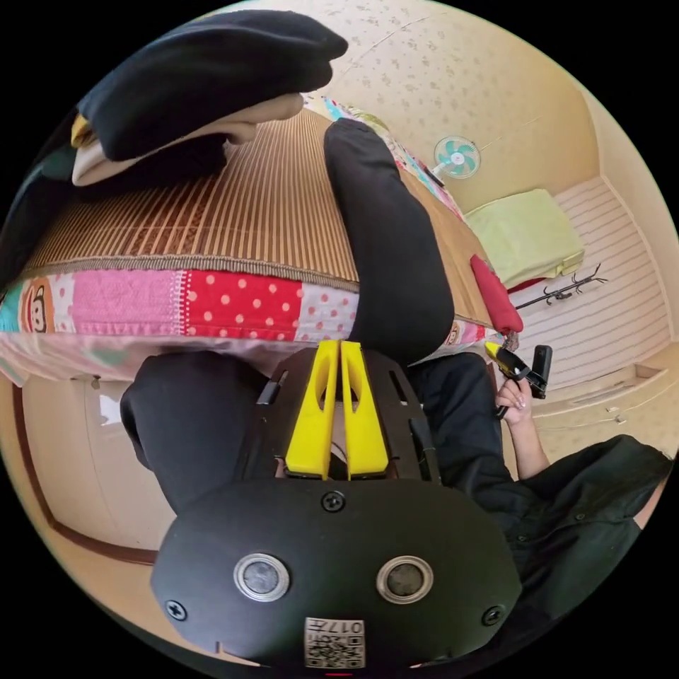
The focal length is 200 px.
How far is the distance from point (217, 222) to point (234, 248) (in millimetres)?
48

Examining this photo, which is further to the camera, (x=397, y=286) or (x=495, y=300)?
(x=495, y=300)

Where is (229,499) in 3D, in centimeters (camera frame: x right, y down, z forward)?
(-3.3, 4.5, 4.2)

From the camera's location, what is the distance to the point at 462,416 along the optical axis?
1.527 ft

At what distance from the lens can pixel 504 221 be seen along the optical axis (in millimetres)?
1423

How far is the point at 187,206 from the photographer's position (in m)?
0.159

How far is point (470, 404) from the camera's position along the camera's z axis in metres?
0.469

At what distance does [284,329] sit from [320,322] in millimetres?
46

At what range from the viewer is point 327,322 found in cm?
25.3

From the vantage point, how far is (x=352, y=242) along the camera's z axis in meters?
0.274

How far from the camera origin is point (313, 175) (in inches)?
11.69

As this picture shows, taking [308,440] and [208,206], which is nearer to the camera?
[308,440]

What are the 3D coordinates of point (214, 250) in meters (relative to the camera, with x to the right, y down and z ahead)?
(-0.131, -0.097, 0.165)

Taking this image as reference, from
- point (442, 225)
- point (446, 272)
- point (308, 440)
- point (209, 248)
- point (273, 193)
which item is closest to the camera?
point (308, 440)

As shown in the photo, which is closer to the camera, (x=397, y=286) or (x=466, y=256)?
(x=397, y=286)

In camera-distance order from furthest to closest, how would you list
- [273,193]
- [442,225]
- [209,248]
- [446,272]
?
[442,225] → [446,272] → [273,193] → [209,248]

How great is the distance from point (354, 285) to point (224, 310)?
0.537 ft

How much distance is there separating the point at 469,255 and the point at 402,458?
1.080 meters

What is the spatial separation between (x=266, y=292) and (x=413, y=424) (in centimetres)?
18.8

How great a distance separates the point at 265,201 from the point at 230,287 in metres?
0.144

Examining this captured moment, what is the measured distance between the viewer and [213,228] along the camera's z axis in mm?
171

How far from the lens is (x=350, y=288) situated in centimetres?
25.7

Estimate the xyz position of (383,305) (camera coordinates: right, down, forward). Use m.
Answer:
(0.058, -0.058, 0.282)
